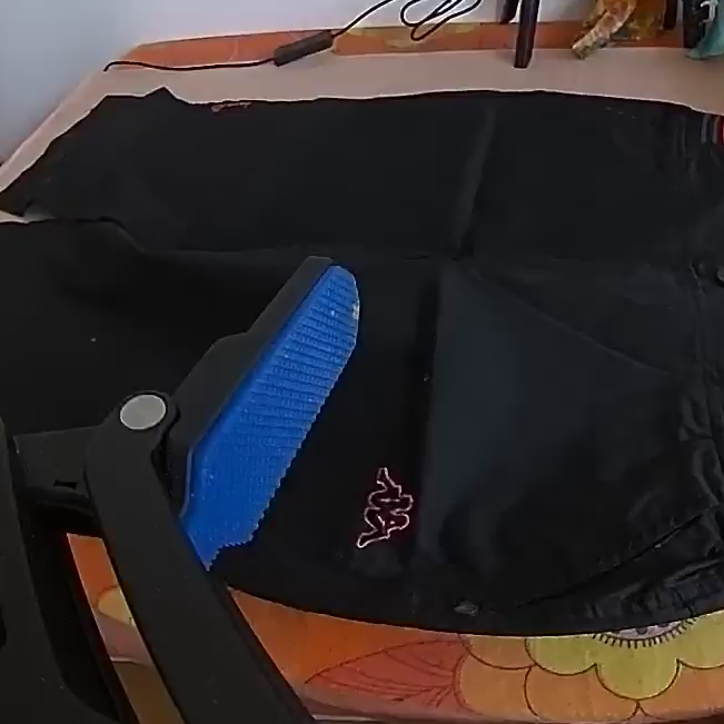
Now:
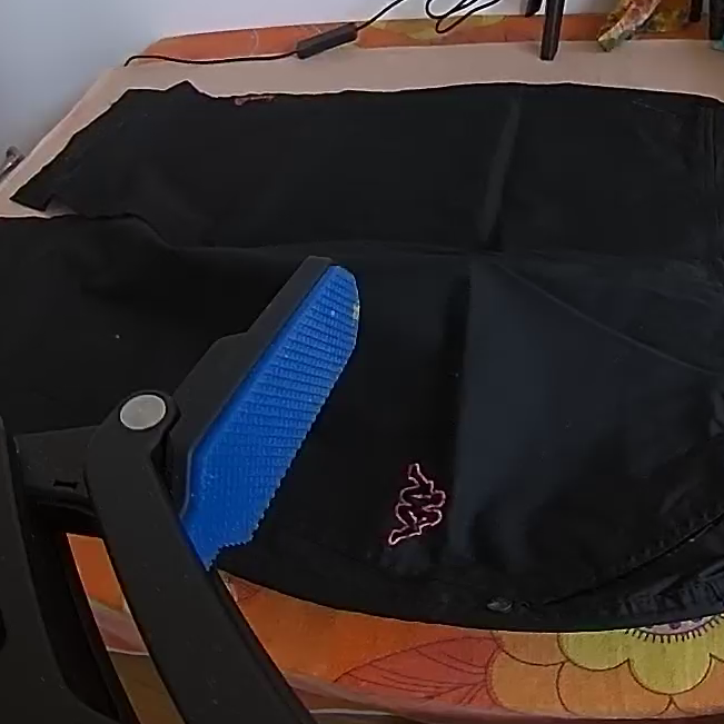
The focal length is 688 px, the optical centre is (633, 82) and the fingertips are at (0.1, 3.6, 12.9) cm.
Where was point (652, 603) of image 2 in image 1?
[619, 607]
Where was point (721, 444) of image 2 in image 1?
[689, 450]
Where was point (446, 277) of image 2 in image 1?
[419, 282]
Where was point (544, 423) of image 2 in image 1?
[514, 428]
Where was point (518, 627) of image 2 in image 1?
[485, 631]
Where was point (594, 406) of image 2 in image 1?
[564, 411]
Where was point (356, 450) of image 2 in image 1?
[332, 452]
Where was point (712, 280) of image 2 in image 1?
[682, 287]
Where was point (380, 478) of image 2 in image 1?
[353, 481]
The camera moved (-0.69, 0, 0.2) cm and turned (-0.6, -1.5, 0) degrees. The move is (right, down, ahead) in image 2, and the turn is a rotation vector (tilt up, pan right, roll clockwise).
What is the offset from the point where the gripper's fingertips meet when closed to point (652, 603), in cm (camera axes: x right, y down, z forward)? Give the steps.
Match in image 1: (619, 607)
Lens distortion: too large to triangulate
Depth by eye ≈ 20.3 cm
Right of the camera ≈ 0.7 cm
Down from the camera ≈ 19.6 cm
Offset = (right, down, depth) − fingertips = (0.7, 19.6, 20.3) − (0.1, 3.6, 12.9) = (0.6, 16.0, 7.4) cm
Is that point where the fingertips would close? no
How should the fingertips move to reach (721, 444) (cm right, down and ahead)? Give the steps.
Match in image 1: (689, 450)
Lens distortion: too large to triangulate
Depth by eye ≈ 27.1 cm
Right of the camera ≈ 3.9 cm
Down from the camera ≈ 16.0 cm
Offset = (right, down, depth) − fingertips = (3.9, 16.0, 27.1) − (0.1, 3.6, 12.9) = (3.8, 12.4, 14.2) cm
Is that point where the fingertips would close? no
